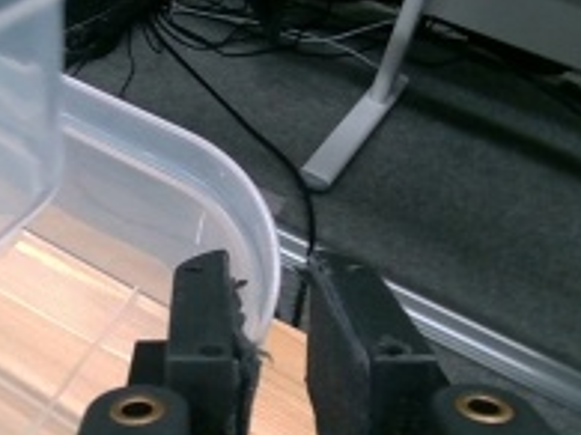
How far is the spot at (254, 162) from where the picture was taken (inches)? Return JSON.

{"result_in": 54.2}

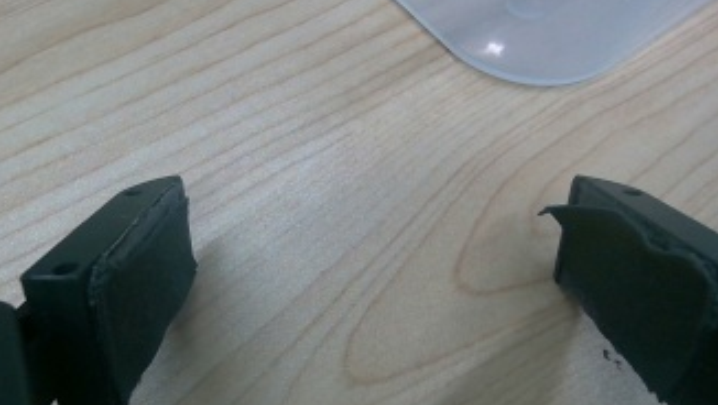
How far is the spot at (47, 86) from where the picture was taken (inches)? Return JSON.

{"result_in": 4.8}

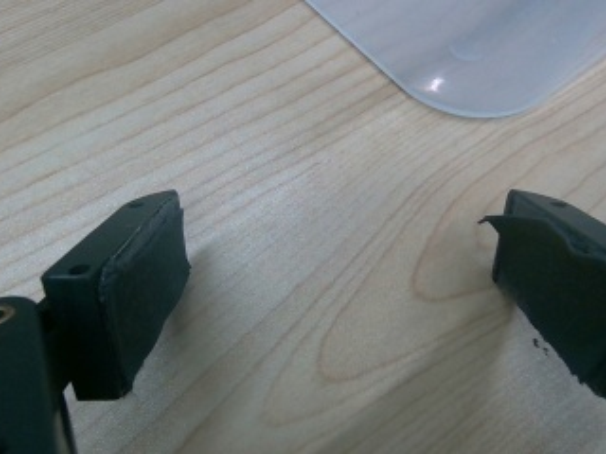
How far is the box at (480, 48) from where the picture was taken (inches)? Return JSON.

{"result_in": 5.3}

